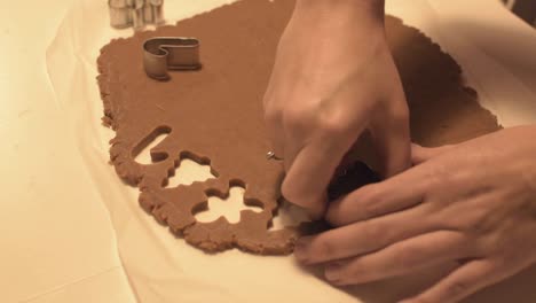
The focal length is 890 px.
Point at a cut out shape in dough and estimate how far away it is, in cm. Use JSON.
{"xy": [227, 207], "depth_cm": 59.0}
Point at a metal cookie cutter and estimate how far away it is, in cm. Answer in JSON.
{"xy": [170, 55], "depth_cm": 69.0}
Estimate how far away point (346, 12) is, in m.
0.56
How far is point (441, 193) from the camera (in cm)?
51.6
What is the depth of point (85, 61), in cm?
70.9
